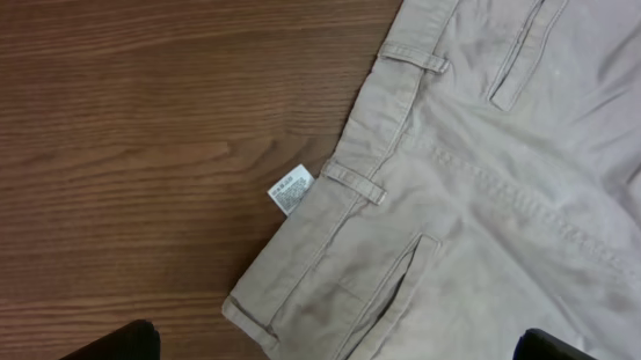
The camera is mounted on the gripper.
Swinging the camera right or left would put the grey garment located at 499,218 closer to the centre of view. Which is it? right
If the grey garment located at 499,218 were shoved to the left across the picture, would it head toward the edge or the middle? the middle
